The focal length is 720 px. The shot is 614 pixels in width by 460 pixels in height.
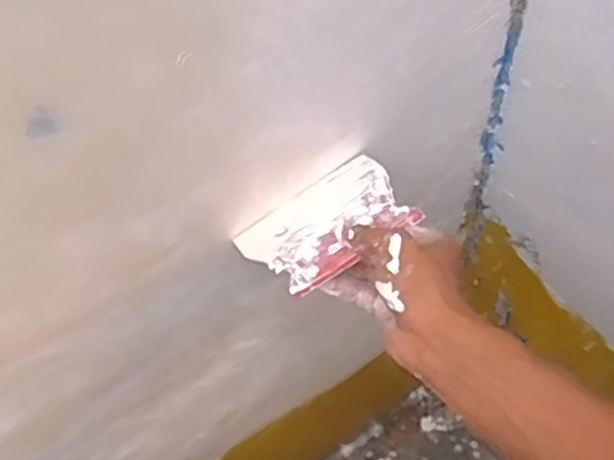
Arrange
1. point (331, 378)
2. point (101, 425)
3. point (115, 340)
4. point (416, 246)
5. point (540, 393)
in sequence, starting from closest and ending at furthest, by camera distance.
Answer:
1. point (540, 393)
2. point (416, 246)
3. point (115, 340)
4. point (101, 425)
5. point (331, 378)

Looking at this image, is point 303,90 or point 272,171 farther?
point 272,171

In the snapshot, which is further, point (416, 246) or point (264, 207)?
point (264, 207)

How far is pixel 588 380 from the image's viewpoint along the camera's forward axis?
33.40 inches

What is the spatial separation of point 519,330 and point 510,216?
0.734 ft

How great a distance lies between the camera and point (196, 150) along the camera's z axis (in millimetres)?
461

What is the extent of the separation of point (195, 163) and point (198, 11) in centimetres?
12.0

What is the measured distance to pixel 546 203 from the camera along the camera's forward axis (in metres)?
0.725

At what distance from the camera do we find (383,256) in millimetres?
453

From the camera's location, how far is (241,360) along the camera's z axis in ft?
2.565

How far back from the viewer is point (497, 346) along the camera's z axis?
16.33 inches

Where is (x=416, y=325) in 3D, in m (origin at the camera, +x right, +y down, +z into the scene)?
(0.067, 0.058, 0.433)

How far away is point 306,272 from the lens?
0.498m

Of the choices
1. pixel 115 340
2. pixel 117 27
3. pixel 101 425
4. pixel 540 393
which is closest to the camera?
pixel 117 27

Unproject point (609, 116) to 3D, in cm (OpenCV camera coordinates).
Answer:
(23.9, -9.0, 55.6)

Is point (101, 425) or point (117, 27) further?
point (101, 425)

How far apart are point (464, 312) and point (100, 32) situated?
257mm

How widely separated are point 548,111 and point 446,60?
0.114 meters

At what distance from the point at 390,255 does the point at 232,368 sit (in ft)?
1.266

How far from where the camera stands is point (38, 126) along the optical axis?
368 mm

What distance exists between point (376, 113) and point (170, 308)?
0.770 ft

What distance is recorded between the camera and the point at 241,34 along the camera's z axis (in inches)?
15.91

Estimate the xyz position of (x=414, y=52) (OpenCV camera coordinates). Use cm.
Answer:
(8.1, -13.4, 54.0)
